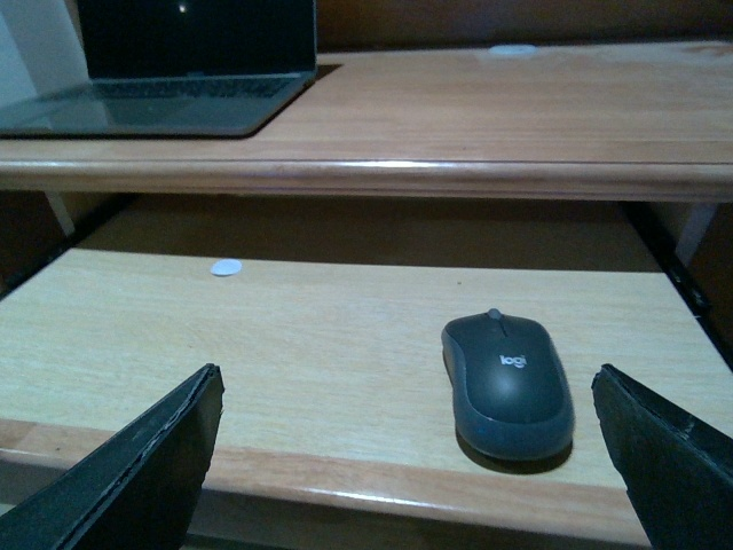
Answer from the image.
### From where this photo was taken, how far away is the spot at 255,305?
32.2 cm

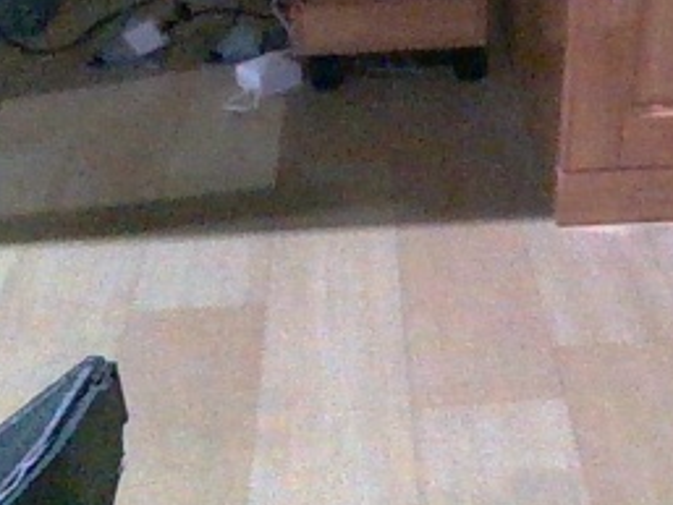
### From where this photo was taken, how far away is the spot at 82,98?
139.6 cm

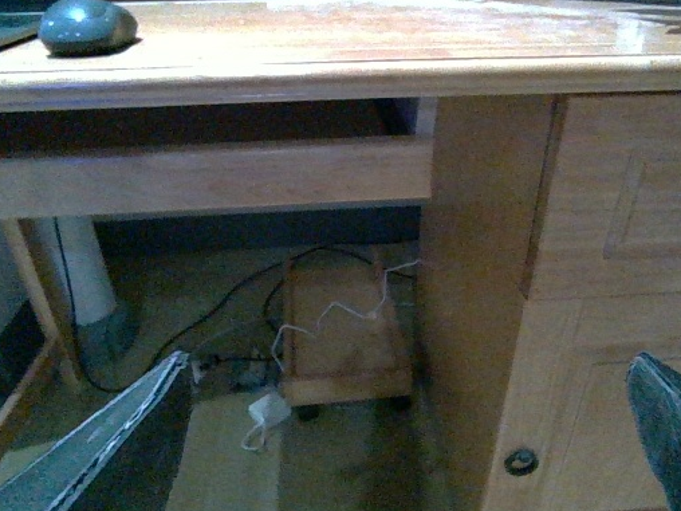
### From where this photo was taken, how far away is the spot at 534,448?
61.7 cm

